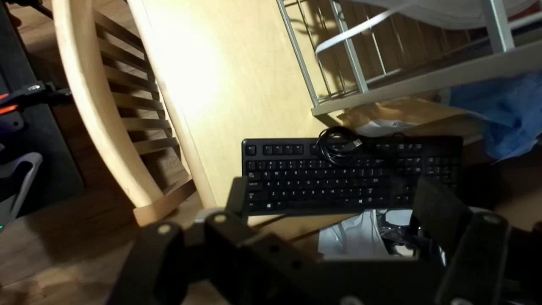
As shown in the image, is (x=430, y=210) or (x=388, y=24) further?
(x=388, y=24)

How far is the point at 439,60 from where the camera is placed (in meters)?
0.621

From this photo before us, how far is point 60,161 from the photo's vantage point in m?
0.575

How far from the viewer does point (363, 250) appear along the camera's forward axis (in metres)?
0.695

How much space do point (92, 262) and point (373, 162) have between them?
123.0 centimetres

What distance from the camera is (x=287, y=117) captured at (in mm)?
607

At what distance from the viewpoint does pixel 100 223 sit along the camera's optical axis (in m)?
1.281

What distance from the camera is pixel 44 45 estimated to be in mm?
1173

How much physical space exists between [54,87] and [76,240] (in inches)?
37.64

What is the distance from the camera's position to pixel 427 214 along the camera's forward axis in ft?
0.487

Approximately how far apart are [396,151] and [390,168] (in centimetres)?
3.8

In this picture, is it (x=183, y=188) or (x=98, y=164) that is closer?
(x=183, y=188)

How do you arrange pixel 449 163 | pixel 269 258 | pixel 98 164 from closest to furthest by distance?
1. pixel 269 258
2. pixel 449 163
3. pixel 98 164

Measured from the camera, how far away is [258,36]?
1.928 feet

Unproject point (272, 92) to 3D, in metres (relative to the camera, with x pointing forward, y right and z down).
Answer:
(0.600, -0.001, -0.118)

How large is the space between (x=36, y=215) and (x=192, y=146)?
1.064 meters

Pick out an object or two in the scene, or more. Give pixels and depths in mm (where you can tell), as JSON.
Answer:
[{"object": "coiled USB cable", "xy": [334, 146]}, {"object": "wooden chair", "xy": [87, 93], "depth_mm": 443}, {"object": "black keyboard", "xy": [288, 182], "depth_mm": 587}]

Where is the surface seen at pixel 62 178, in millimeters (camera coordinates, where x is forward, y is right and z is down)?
(578, -392, 47)
